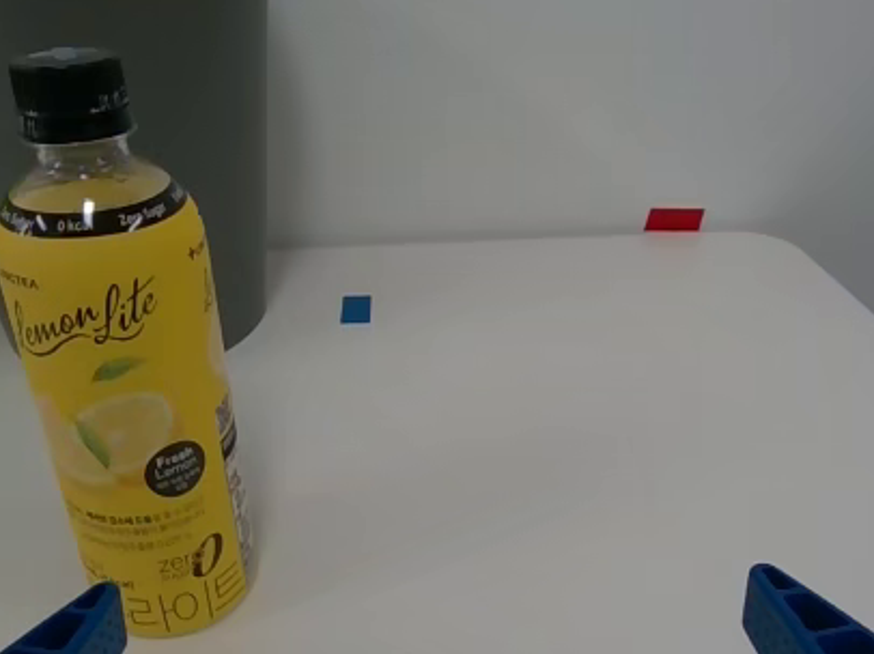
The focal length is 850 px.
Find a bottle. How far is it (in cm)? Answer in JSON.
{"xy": [115, 396], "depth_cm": 25.7}
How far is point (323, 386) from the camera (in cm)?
46.6
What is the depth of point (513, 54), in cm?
57.1
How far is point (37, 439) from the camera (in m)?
0.421
